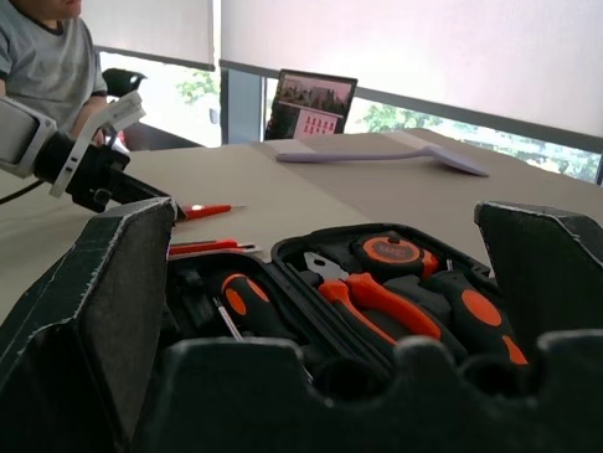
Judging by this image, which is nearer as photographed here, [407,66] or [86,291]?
[86,291]

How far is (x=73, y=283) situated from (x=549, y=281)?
0.228ft

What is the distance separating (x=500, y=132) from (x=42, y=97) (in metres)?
1.063

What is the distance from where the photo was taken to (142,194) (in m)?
0.445

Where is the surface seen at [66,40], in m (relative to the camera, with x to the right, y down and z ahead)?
(-0.586, -0.465, 1.183)

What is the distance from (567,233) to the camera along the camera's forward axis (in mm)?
73

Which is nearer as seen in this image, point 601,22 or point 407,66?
point 601,22

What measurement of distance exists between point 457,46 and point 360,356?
0.965m

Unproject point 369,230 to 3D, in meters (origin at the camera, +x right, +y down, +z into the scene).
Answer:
(0.062, 0.002, 0.446)

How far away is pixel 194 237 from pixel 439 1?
89.8cm

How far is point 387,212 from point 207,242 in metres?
0.224

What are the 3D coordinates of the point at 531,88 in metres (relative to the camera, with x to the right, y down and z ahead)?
(0.451, -0.271, 0.946)

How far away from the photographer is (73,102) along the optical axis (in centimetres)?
124.6

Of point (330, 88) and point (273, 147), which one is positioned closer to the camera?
point (273, 147)

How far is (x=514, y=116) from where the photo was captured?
980 millimetres

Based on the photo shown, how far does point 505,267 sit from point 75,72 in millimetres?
1358

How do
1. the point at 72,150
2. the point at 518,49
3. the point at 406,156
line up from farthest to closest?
the point at 518,49
the point at 406,156
the point at 72,150

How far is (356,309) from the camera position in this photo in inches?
12.31

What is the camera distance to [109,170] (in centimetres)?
43.1

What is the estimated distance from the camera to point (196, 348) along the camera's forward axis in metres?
0.050

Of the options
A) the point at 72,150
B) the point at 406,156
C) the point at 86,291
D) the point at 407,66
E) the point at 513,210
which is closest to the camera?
the point at 86,291

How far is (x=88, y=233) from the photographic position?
73 millimetres

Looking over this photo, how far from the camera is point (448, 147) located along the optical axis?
85.0 cm
